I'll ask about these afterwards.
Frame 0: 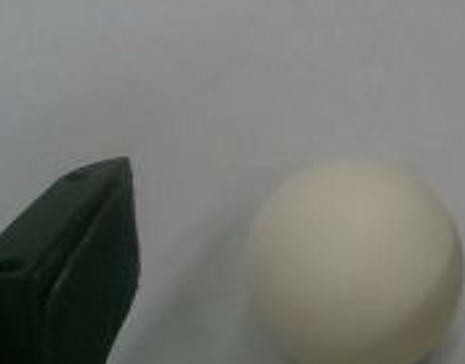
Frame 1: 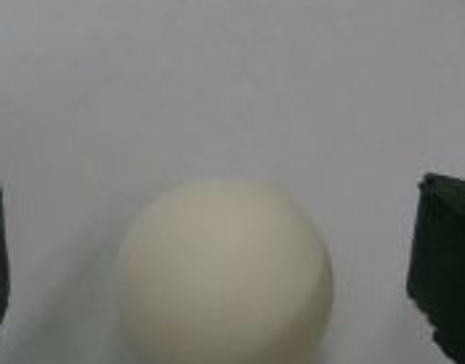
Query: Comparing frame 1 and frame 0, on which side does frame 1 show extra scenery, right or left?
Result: right
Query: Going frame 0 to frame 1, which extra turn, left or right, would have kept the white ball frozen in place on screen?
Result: left
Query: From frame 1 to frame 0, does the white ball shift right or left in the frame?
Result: right
